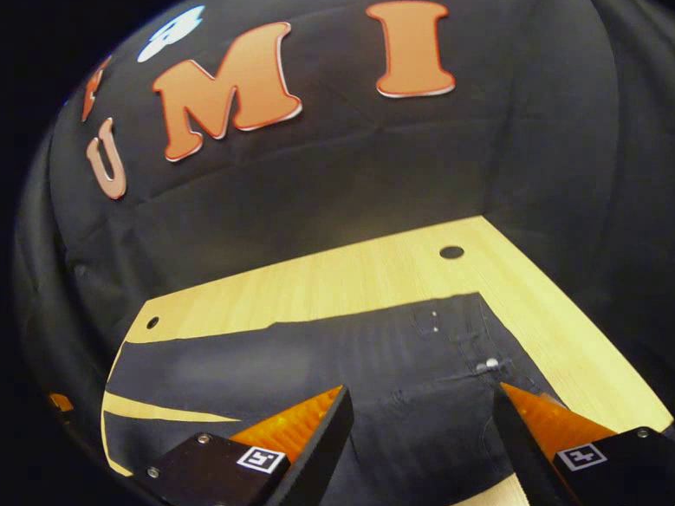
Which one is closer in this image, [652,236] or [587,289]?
[652,236]

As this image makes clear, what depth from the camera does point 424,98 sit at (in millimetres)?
466

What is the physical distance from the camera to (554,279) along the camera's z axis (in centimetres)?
66.8

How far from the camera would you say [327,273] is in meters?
0.618

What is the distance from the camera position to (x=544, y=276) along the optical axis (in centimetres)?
40.6

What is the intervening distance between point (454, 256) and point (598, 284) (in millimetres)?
519

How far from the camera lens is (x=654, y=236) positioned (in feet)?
1.093

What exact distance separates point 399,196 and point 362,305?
299mm

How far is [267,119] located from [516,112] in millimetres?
535

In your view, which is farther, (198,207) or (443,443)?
(198,207)

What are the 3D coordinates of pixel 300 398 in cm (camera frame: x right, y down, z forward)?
(-6.5, 22.1, 33.6)

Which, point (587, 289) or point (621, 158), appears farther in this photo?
point (587, 289)

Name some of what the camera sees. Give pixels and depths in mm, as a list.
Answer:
- small shiny button (491,364): 291 mm

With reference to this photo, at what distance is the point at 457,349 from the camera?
1.093ft

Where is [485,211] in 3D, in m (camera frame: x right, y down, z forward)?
(0.369, -0.126, 0.627)

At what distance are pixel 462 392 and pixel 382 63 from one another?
64.2 cm

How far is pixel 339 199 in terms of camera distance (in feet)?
2.040

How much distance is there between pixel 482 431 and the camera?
214 millimetres
